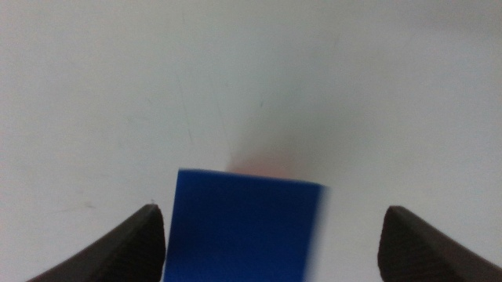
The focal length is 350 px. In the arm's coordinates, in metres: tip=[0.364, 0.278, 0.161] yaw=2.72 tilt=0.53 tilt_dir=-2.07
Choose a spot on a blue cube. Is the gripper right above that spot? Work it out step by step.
Blue cube: pixel (244, 229)
Where the gripper would land: (263, 234)
Offset right in the image ≈ -0.007 m
Offset up in the image ≈ 0.001 m
Image right, in the arm's axes = (cos(yaw), sin(yaw)) = (cos(2.72), sin(2.72)) = (-0.912, 0.409)
Image up, in the arm's axes = (-sin(yaw), cos(yaw)) = (-0.409, -0.912)
Move = offset right · image right + offset up · image up = -0.007 · (-0.912, 0.409) + 0.001 · (-0.409, -0.912) = (0.006, -0.004) m
New position = tip + move = (0.364, 0.278) + (0.006, -0.004) = (0.370, 0.274) m
Length of the move = √(0.006² + (-0.004)²) = 0.007 m
Lined up (within 0.02 m)? 0.007 < 0.02, so yes
